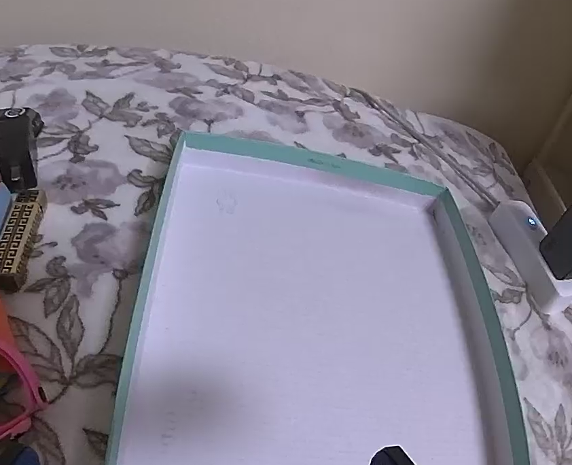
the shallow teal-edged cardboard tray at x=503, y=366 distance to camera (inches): 9.5
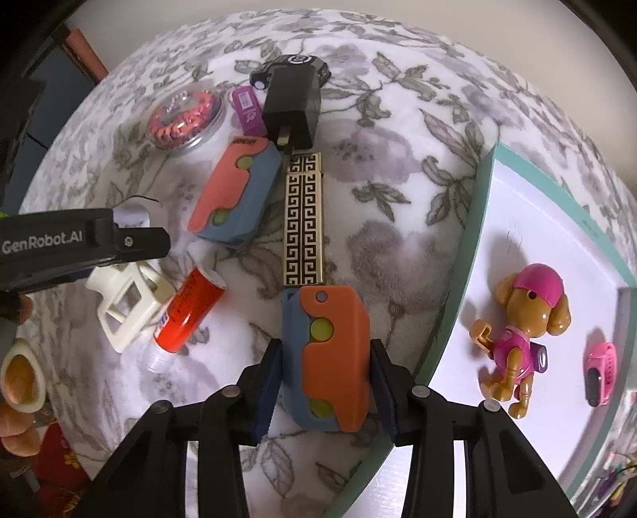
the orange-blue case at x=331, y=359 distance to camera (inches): 4.0
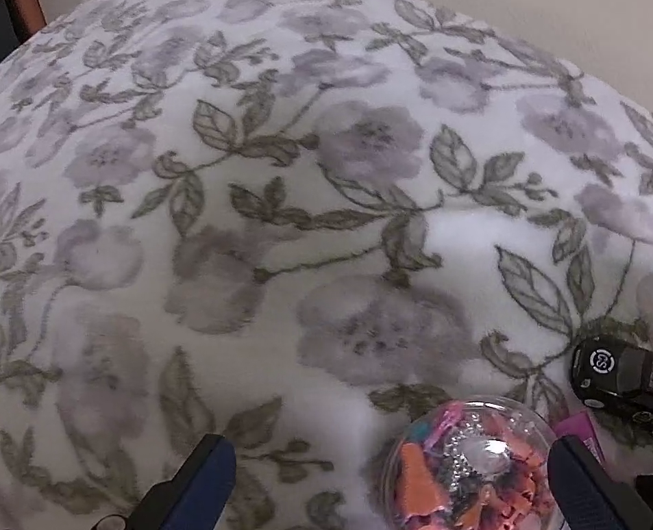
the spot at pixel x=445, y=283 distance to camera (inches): 7.5
